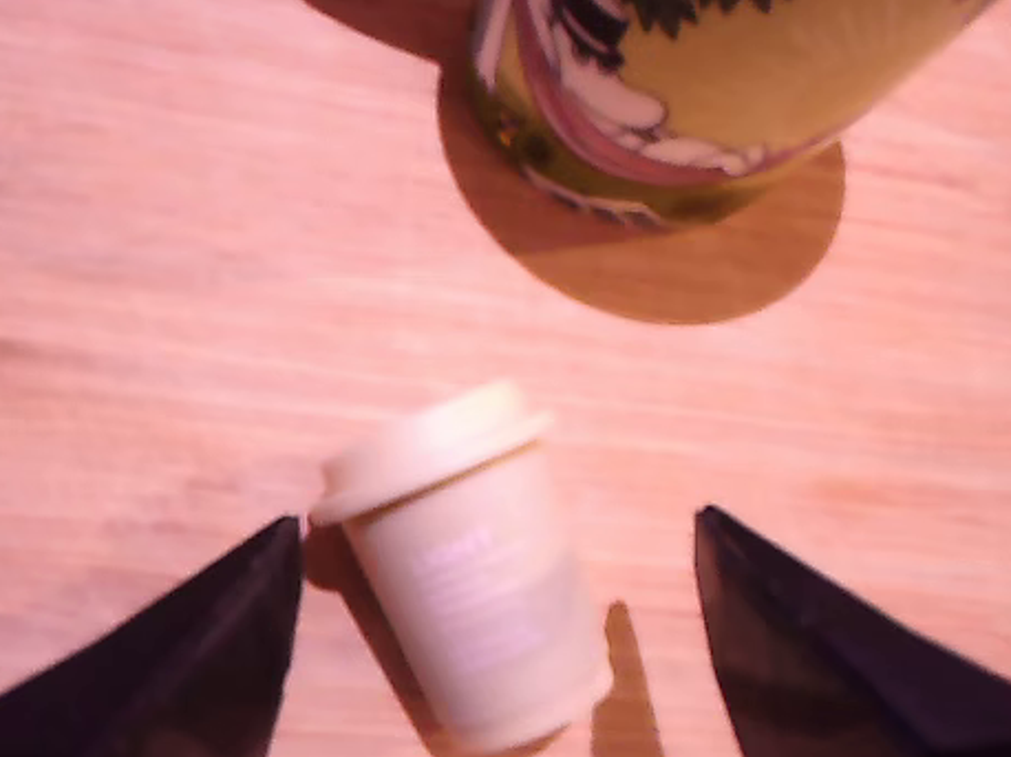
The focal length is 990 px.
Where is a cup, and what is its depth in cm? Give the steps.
Location: (444, 506)
Endpoints: (400, 420), (580, 714)
Apparent size = √((580 - 400)² + (714 - 420)²) = 345 px
Physical size ≈ 4.5 cm
Depth = focal length × physical size / apparent size = 990 × 4.5 / 345 = 12.9 cm
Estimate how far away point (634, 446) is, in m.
0.171
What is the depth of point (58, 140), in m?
0.169
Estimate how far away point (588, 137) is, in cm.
16.6
